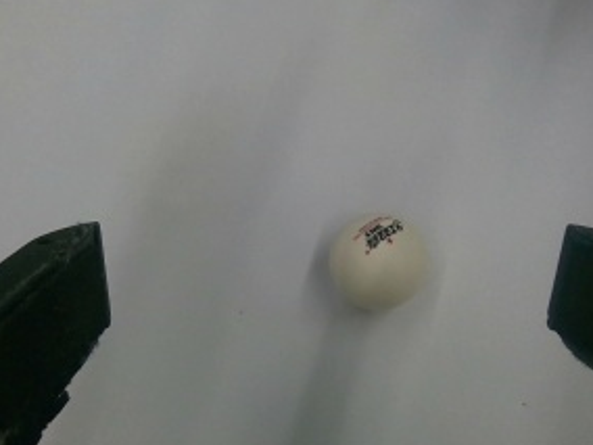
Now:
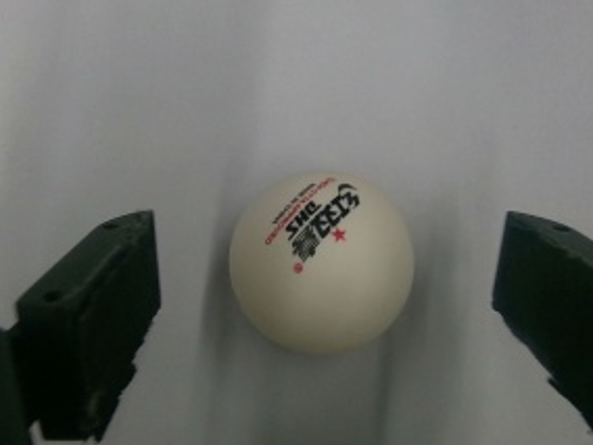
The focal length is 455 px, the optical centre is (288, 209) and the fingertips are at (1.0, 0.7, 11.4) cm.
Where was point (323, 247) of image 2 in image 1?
[381, 245]
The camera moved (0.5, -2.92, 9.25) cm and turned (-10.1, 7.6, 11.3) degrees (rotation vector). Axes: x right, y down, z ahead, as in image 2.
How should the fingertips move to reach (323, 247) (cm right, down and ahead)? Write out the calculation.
Same point in image 1: (381, 245)
Lens distortion: small
With the camera's turn undone = (381, 245) rotated by (10.1, -7.6, -11.3) degrees = (317, 152)
Parallax in y = 152 − 247 = -95 px
Pixels from centre = 152 − 209 = -57 px
Depth = (focal length × move down − pixels from centre × move ahead) / parallax = (455 × (-2.92) − (-57) × 9.25) / (-95) = (-1328.6 − (-527.25)) / (-95) = -801.35 / (-95) = 8.4 cm
Right of the camera = (x − centre x) × depth / focal length = (323 − 288) × 8.4 / 455 = 0.6 cm
Down from the camera = (y − centre y) × depth / focal length = (247 − 209) × 8.4 / 455 = 0.7 cm
Offset = (right, down, depth) − fingertips = (0.6, 0.7, 8.4) − (1.0, 0.7, 11.4) = (-0.4, 0.0, -3.0) cm
If I closed now, would that point be between the fingertips? maybe
